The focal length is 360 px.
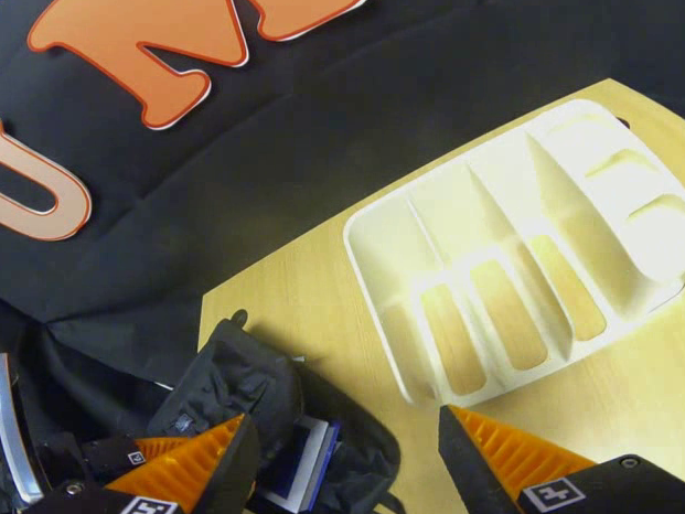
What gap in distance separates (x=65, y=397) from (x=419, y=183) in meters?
0.96

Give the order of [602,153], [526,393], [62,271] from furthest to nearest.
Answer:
[62,271], [526,393], [602,153]

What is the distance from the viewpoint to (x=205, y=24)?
316mm

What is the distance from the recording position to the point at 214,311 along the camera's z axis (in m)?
0.79

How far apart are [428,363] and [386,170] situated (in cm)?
40.6

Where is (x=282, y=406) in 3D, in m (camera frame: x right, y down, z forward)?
(-0.074, 0.214, 0.405)

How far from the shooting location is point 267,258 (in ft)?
2.60

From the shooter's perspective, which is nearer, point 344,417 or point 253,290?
point 344,417

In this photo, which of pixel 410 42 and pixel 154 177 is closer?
pixel 410 42

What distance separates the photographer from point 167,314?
878 millimetres

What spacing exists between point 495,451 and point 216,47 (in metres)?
0.50

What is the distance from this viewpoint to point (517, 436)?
10.2 cm

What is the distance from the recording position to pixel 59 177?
0.43 meters

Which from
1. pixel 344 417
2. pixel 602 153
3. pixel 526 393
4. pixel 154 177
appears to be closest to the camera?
pixel 602 153

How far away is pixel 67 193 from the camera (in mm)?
461

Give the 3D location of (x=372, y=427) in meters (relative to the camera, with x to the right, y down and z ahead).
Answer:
(0.041, 0.255, 0.416)

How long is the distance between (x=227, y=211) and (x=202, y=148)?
16.8 cm

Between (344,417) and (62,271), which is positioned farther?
(62,271)

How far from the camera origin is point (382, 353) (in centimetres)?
50.3

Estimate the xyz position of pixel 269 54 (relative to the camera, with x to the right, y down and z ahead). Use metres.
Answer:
(-0.091, -0.300, 0.383)

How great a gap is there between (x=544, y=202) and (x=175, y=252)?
0.68 m

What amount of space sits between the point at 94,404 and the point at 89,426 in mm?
82

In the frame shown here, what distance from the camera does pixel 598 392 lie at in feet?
1.00
